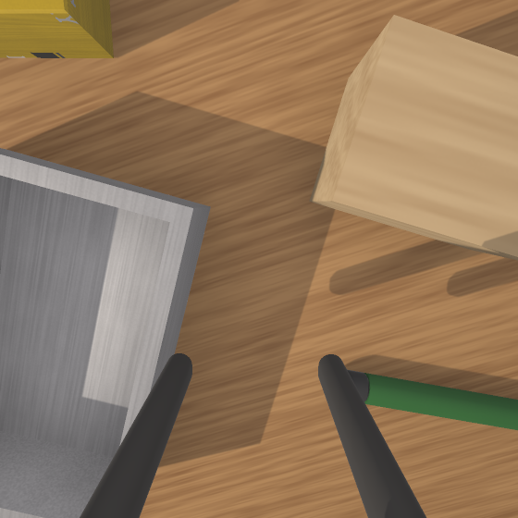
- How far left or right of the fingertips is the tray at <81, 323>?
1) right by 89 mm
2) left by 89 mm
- 2) left by 89 mm
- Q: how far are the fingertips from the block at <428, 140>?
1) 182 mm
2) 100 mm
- 2) 100 mm
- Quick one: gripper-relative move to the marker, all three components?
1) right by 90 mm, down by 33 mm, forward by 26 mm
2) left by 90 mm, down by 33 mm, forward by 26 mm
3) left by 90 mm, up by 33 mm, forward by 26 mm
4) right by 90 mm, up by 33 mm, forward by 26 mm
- 1) right by 90 mm, down by 33 mm, forward by 26 mm
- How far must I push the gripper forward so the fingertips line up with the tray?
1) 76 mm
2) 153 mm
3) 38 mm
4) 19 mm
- 3) 38 mm
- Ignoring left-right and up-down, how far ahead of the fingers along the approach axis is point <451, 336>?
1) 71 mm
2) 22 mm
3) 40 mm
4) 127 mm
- 3) 40 mm
